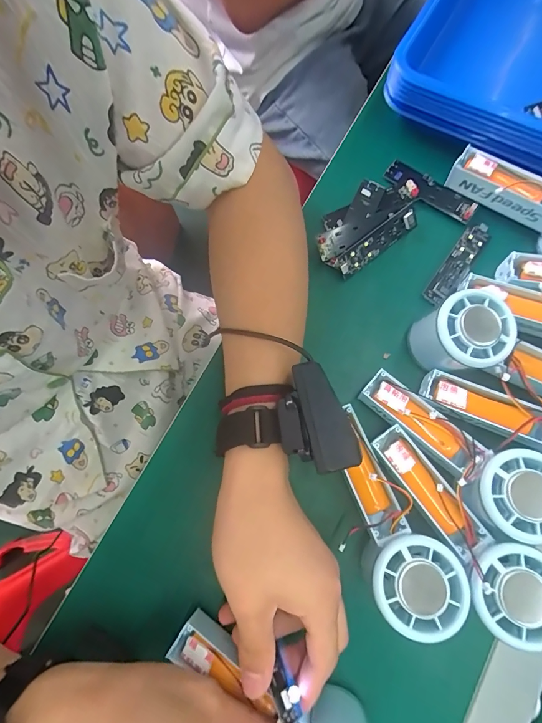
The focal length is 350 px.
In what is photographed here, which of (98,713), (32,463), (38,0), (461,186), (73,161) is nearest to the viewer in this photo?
(38,0)

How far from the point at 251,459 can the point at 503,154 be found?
1.112ft

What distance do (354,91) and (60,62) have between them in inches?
19.44

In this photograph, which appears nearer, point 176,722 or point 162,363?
point 176,722

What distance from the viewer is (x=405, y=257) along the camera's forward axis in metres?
0.323

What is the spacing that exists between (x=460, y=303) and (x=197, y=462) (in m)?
0.260

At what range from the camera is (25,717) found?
20.1 centimetres

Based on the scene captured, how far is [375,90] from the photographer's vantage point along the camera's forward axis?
0.334 meters

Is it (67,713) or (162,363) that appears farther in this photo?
(162,363)

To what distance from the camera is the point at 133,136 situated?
22.2 cm

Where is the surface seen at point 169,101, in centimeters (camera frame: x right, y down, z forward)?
(-6.3, -16.1, 21.9)

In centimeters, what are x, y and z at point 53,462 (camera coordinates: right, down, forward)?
(-27.2, 12.7, 44.1)

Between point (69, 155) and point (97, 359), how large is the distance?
0.811ft

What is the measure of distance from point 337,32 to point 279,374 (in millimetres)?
608

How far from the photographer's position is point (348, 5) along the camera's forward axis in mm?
516

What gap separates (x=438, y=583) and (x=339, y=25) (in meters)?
0.729

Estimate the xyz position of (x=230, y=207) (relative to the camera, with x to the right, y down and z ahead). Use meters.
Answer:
(-0.030, -0.114, 0.261)

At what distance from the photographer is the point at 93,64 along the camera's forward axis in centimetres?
19.1

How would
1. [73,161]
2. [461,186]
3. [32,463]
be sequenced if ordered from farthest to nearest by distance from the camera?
1. [32,463]
2. [461,186]
3. [73,161]

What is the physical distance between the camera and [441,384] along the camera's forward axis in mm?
273

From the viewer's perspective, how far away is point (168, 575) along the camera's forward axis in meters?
0.304

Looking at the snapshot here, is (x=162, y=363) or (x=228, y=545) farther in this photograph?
(x=162, y=363)

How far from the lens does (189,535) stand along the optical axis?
12.55 inches
